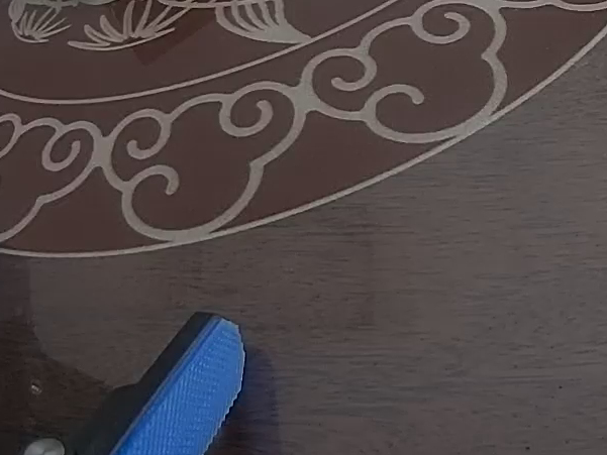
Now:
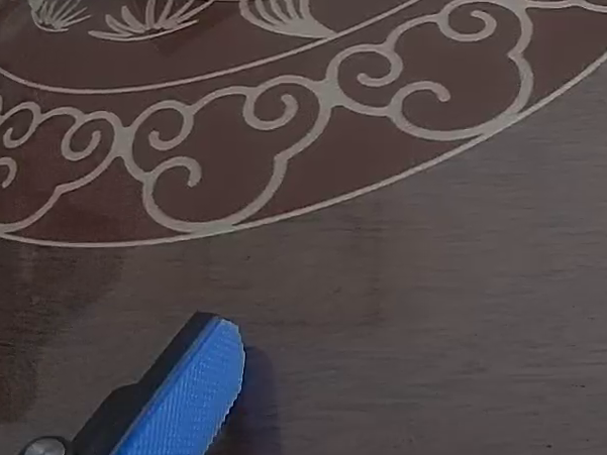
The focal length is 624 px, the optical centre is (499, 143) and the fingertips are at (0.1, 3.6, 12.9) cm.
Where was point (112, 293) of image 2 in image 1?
[94, 302]
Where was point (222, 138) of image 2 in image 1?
[199, 146]
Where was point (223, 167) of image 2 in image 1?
[200, 175]
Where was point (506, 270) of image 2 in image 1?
[482, 271]
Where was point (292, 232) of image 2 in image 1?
[273, 237]
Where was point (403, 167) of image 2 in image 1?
[378, 171]
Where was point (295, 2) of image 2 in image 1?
[270, 8]
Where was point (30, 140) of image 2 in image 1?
[12, 152]
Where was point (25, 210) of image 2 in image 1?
[8, 221]
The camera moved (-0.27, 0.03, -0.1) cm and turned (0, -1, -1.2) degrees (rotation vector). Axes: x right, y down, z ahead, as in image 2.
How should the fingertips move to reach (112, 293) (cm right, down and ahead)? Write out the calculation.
Match in image 1: (94, 302)
Lens distortion: too large to triangulate
Depth by eye ≈ 12.0 cm
Right of the camera ≈ -8.9 cm
Down from the camera ≈ 3.4 cm
From the fingertips = (right, down, depth) - fingertips = (-8.9, 3.4, 12.0) - (0.1, 3.6, 12.9) = (-9.0, -0.2, -0.9) cm
Between the fingers? no
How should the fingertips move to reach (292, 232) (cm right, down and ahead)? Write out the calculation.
Match in image 1: (273, 237)
Lens distortion: too large to triangulate
Depth by eye ≈ 13.1 cm
Right of the camera ≈ -4.5 cm
Down from the camera ≈ 2.0 cm
From the fingertips = (right, down, depth) - fingertips = (-4.5, 2.0, 13.1) - (0.1, 3.6, 12.9) = (-4.6, -1.6, 0.2) cm
Between the fingers? maybe
